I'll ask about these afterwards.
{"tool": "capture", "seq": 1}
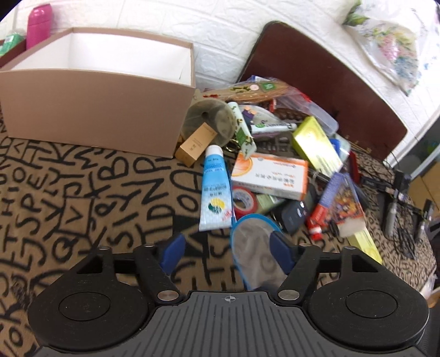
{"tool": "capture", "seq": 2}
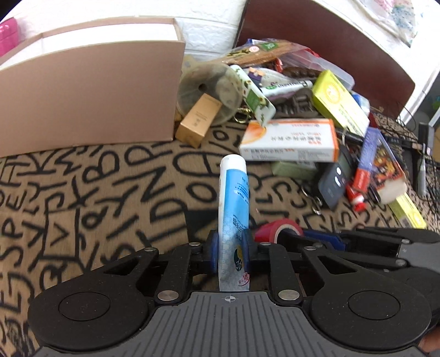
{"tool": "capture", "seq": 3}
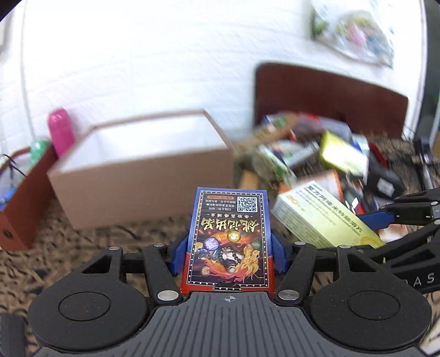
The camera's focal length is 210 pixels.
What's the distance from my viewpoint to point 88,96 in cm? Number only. 38.7
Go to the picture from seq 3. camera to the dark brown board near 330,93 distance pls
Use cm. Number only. 55.2
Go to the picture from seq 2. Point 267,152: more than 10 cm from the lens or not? yes
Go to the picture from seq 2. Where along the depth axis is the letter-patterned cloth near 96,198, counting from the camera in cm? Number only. 16.4
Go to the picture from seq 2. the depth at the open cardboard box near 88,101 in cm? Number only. 15.5
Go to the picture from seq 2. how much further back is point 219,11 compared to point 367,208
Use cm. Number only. 4.8
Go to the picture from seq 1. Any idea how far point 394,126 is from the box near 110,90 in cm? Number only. 98.3
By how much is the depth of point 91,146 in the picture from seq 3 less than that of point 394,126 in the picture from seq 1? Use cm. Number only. 23.4
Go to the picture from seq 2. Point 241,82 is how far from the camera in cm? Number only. 24.4
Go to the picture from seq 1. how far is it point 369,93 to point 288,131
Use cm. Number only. 47.8
